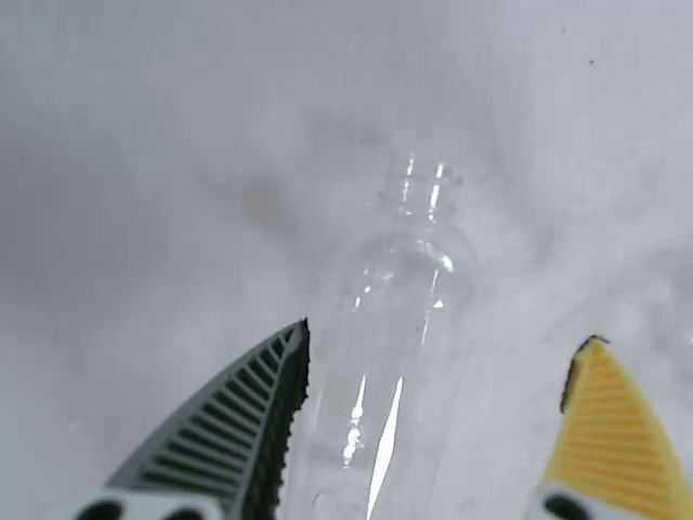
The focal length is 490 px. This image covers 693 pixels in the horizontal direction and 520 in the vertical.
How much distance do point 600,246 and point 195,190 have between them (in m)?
0.124

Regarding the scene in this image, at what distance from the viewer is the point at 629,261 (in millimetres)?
154

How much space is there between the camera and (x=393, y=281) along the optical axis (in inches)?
5.93

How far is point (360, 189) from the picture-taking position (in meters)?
0.143

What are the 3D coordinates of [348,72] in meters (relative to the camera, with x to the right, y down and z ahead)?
(0.000, -0.053, 0.135)

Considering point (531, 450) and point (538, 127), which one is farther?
point (531, 450)

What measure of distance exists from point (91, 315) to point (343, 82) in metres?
0.102

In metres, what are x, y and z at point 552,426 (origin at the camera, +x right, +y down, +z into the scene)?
(0.070, 0.056, 0.167)

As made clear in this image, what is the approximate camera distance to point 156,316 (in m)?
0.150

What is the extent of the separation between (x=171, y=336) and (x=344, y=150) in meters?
0.078

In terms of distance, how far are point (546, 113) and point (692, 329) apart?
0.290 feet

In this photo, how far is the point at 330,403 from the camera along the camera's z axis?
0.160 metres

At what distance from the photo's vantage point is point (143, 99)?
13.4 cm

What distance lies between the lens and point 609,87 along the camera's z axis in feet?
0.461

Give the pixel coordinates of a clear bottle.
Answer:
[389, 356]

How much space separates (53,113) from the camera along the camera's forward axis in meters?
0.134

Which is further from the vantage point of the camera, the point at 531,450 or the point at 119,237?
the point at 531,450
